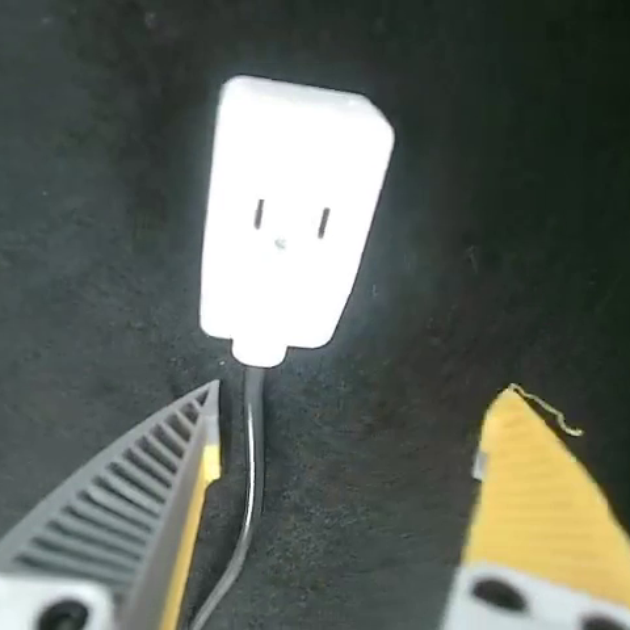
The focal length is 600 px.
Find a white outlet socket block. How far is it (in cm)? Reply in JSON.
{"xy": [302, 151], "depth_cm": 10.5}
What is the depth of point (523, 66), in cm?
11.9
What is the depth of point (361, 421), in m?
0.16
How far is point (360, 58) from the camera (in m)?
0.12
